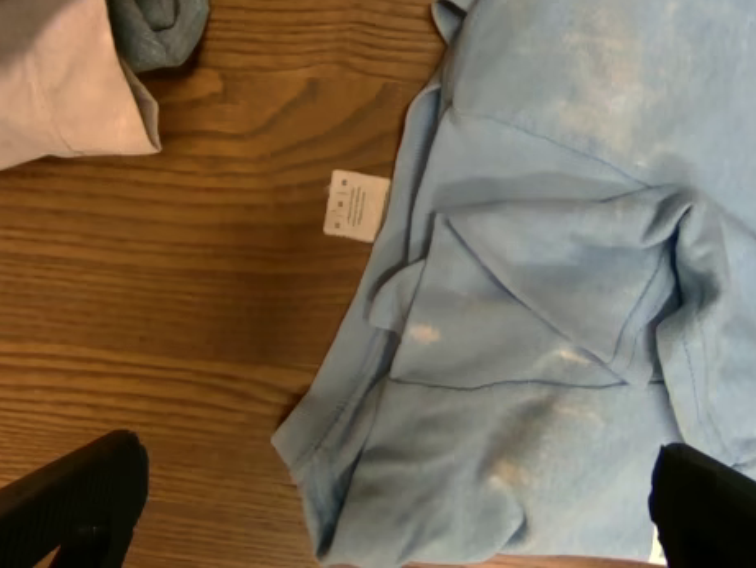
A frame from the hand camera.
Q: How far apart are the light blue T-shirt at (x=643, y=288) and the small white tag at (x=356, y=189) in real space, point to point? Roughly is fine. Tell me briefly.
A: roughly 12 cm
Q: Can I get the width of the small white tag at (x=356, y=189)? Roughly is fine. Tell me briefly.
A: About 2 cm, judging by the image.
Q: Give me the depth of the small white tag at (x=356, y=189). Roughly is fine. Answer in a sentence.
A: I'd say 22 cm.
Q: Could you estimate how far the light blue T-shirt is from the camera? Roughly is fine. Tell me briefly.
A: Roughly 20 cm.
